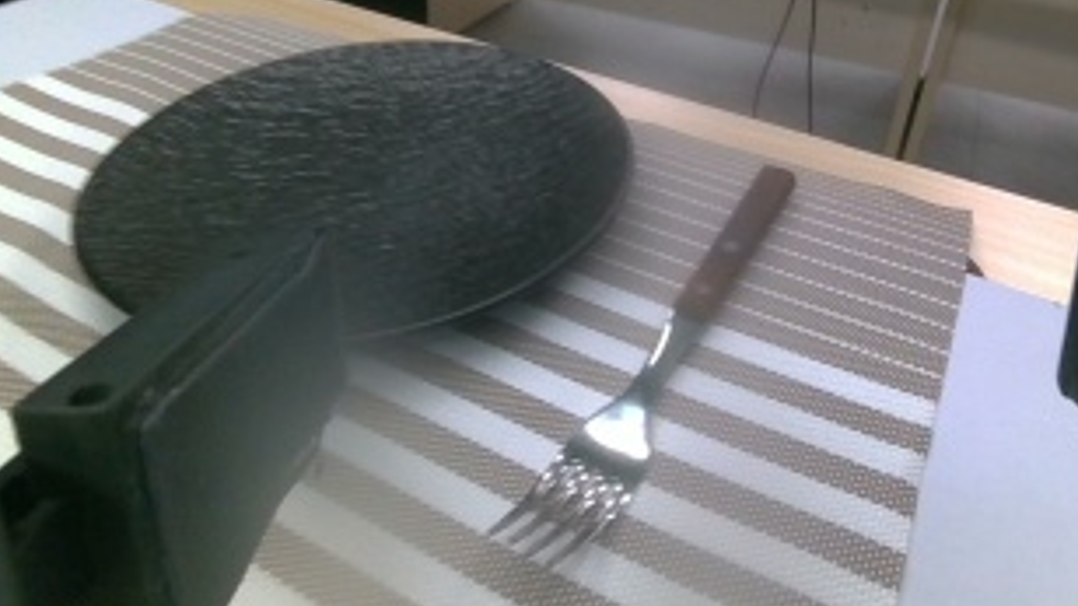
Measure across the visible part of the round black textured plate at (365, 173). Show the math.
Actual size ≈ 20.0 cm
Edge pixels: (76, 206), (627, 172)
Size in the image = √((627 − 76)² + (206 − 172)²) = 552 px
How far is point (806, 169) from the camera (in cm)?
36.7
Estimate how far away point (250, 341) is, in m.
0.07
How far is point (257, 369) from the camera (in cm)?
6.8
